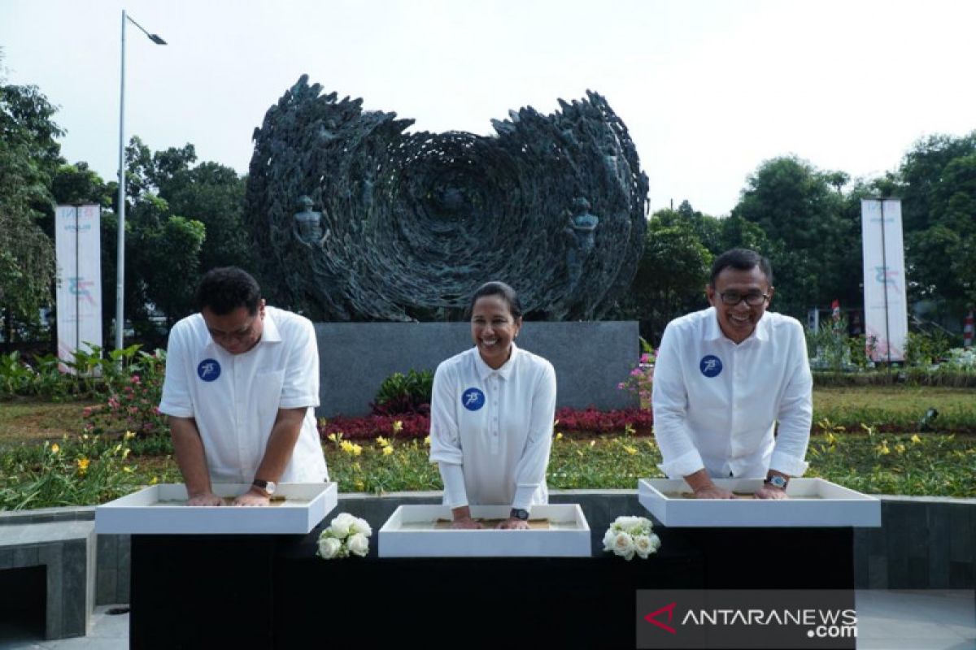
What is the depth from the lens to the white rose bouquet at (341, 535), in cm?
257.2
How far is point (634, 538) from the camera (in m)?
2.52
